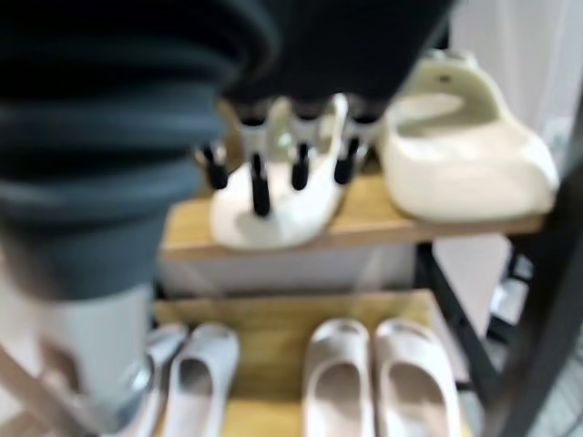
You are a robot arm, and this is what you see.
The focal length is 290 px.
* **the spot at pixel [247, 377] vs the spot at pixel [416, 51] depth delta:** 16.4 in
* **the spot at pixel [122, 335] depth value:** 2.8 in
* **farther from camera (the spot at pixel [439, 142] vs the spot at pixel [144, 310]):** the spot at pixel [439, 142]
* **the spot at pixel [416, 312] z distance from camera:** 18.0 in
* **the spot at pixel [449, 66] depth value:** 8.9 in
* **measured distance the spot at pixel [144, 310] to the spot at pixel [247, 377]:** 18.7 in
* **straight-line distance the spot at pixel [122, 335] to the spot at pixel [449, 66]:** 11.0 in
